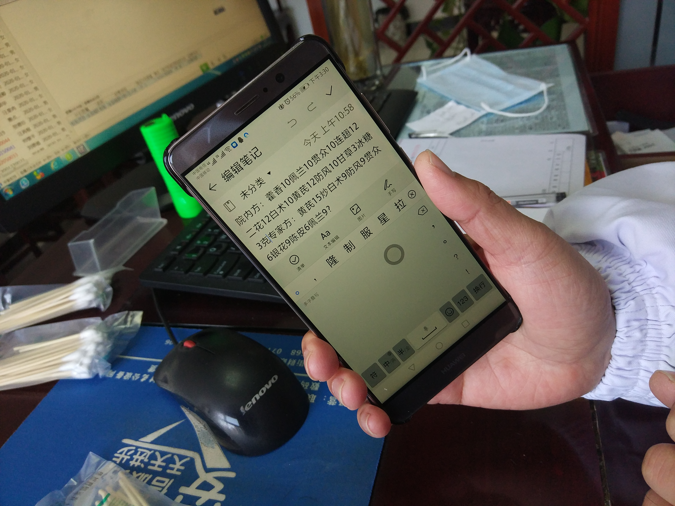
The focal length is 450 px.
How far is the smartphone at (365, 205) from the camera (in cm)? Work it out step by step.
Edge pixels: (236, 92), (463, 373)
Physical span across the view ≈ 15.8 cm
Apparent span = sqrt((463 - 236)^2 + (373 - 92)^2) = 361 px
Depth = focal length * physical span / apparent span = 450 * 15.8 / 361 = 19.7 cm
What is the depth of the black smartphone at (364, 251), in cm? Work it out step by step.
Edge pixels: (234, 94), (462, 372)
Physical span across the view ≈ 15.7 cm
Apparent span = sqrt((462 - 234)^2 + (372 - 94)^2) = 360 px
Depth = focal length * physical span / apparent span = 450 * 15.7 / 360 = 19.6 cm
